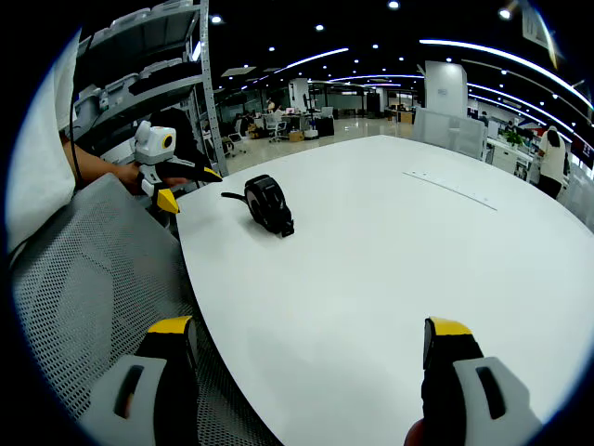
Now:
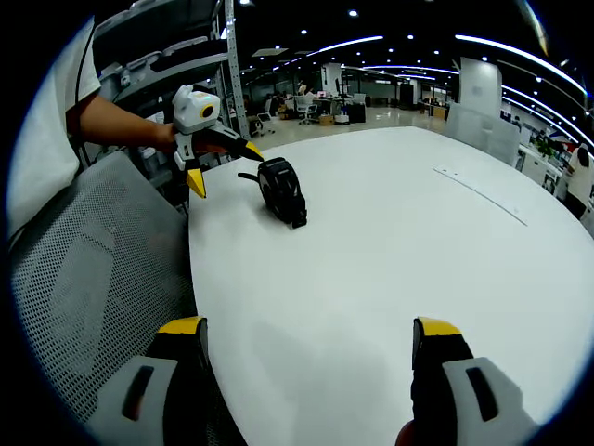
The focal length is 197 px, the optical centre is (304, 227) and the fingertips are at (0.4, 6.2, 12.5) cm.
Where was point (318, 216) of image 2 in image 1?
[305, 225]
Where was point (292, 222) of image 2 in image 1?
[280, 232]
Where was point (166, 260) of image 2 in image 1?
[165, 278]
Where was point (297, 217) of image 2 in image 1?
[285, 227]
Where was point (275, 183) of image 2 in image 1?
[263, 198]
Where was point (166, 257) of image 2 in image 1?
[165, 277]
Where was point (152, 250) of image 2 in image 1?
[151, 270]
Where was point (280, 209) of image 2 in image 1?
[269, 221]
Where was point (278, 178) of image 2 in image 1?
[266, 193]
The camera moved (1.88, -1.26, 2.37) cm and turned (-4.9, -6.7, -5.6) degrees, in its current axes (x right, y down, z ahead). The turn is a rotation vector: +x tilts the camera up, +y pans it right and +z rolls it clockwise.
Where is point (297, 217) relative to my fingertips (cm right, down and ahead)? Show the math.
Match in image 1: (285, 227)
Lens distortion: small
With the camera's turn undone = (285, 227) rotated by (4.9, 6.7, 5.6) degrees = (309, 209)
Disparity in x = 309 - 297 = 12 px
Pixels from centre = 309 - 304 = 5 px
Depth = (focal length * move right - pixels from centre * move ahead) / disparity = (197 * 1.88 - 5 * 2.37) / 12 = (370.36 - 11.85) / 12 = 358.51 / 12 = 29.9 cm
Right of the camera = (x - centre x) * depth / focal length = (297 - 304) * 29.9 / 197 = -1.1 cm
Down from the camera = (y - centre y) * depth / focal length = (217 - 227) * 29.9 / 197 = -1.5 cm
Offset = (right, down, depth) - fingertips = (-1.1, -1.5, 29.9) - (0.4, 6.2, 12.5) = (-1.5, -7.7, 17.4) cm
If I closed now, would that point be between the fingertips? no
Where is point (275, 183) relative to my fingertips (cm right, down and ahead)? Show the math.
Match in image 1: (263, 198)
Lens distortion: small
With the camera's turn undone = (263, 198) rotated by (4.9, 6.7, 5.6) degrees = (290, 178)
Disparity in x = 290 - 275 = 15 px
Pixels from centre = 290 - 304 = -14 px
Depth = (focal length * move right - pixels from centre * move ahead) / disparity = (197 * 1.88 - (-14) * 2.37) / 15 = (370.36 - (-33.18)) / 15 = 403.54 / 15 = 26.9 cm
Right of the camera ~ -4.1 cm
Down from the camera ~ -6.2 cm
Offset = (right, down, depth) - fingertips = (-4.1, -6.2, 26.9) - (0.4, 6.2, 12.5) = (-4.5, -12.4, 14.4) cm
If I closed now, would that point be between the fingertips? no
